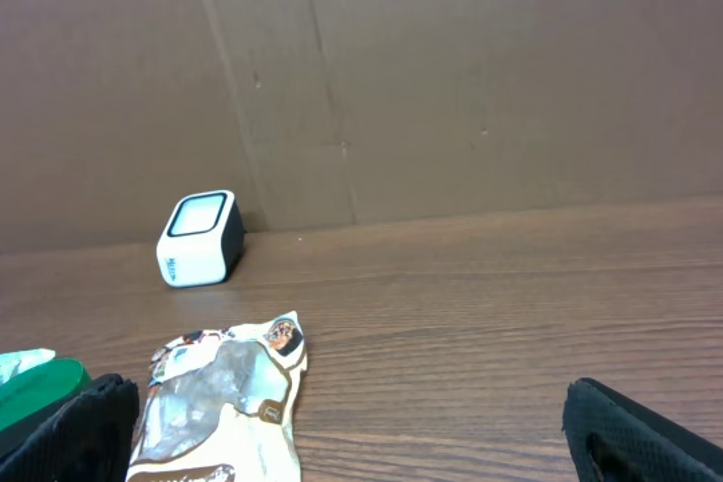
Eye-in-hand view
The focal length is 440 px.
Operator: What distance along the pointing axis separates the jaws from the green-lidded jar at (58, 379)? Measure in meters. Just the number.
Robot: 0.154
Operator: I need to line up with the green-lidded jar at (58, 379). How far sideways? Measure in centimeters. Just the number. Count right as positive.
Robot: -20.6
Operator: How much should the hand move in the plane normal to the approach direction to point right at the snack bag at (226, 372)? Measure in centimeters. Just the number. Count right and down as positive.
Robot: -10.9, 17.5
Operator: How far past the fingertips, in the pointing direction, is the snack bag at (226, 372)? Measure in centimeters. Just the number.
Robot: 20.4
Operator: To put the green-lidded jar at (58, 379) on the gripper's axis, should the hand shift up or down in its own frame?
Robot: down
